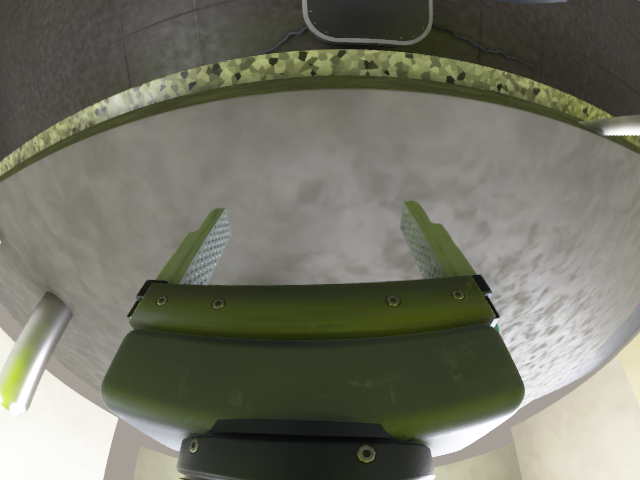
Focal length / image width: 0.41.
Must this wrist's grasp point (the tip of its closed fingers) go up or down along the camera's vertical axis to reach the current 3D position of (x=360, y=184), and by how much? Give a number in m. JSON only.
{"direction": "up", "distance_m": 0.032}

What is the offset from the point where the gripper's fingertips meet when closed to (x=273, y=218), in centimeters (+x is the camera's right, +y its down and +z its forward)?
(-3.8, -0.5, 7.3)

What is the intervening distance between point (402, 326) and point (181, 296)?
6.6 cm

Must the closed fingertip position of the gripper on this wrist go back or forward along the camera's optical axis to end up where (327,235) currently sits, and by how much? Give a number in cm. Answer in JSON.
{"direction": "forward", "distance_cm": 8.5}

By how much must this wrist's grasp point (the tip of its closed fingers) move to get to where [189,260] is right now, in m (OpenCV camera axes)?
(-0.057, 0.024, -0.051)

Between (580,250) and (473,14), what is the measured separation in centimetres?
125.1

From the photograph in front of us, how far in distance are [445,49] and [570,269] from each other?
1.150 meters

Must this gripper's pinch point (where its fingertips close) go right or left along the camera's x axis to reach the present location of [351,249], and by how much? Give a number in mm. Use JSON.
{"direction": "right", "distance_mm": 35}

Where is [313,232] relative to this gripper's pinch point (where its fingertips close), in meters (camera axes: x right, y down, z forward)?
(-0.002, 0.007, 0.082)

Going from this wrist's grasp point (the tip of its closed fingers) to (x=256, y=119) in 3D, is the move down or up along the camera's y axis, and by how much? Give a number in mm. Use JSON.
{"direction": "up", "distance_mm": 76}

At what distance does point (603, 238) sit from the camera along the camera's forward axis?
0.245m

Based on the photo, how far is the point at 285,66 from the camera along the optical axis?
31.8cm

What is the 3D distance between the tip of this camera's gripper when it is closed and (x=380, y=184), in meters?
0.081

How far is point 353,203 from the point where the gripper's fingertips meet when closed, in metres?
0.073

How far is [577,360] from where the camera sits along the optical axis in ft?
2.095

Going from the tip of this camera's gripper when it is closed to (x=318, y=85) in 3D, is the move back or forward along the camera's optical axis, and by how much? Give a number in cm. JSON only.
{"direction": "forward", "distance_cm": 2.3}

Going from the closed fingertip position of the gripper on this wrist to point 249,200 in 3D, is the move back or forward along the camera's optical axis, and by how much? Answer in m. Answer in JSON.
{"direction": "forward", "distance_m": 0.061}

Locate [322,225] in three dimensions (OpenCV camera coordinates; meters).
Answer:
(0.002, -0.013, 0.241)

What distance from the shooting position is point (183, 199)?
22.2cm

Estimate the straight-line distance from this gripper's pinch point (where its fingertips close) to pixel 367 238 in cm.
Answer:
10.0
